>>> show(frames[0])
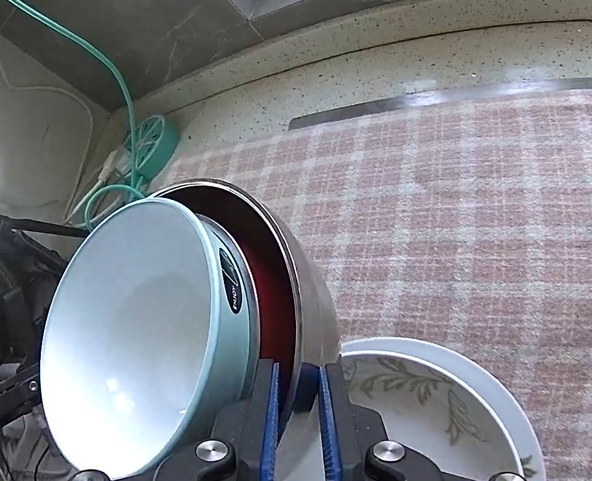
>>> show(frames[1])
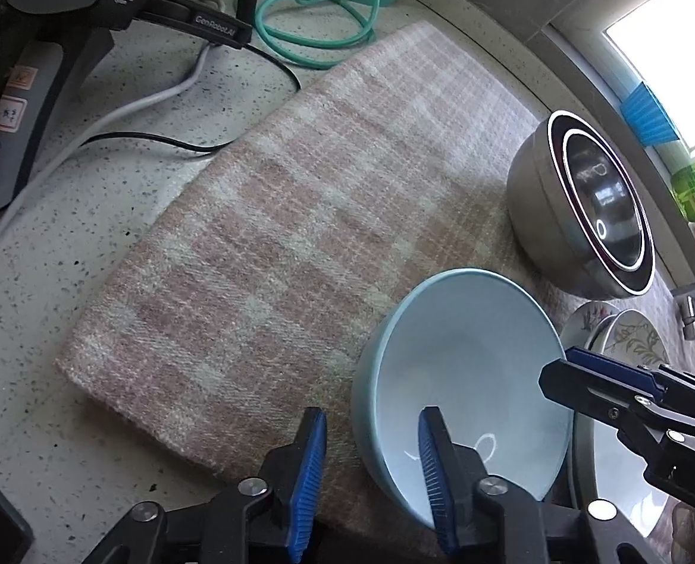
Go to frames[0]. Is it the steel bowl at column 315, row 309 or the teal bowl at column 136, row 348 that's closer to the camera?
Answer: the steel bowl
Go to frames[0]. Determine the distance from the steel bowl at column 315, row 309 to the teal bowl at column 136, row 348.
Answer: 8.6 cm
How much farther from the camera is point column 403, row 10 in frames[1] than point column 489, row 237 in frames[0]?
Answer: 13.6 cm
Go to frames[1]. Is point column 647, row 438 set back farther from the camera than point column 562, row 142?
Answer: no
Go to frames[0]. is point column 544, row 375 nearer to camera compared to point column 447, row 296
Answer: yes
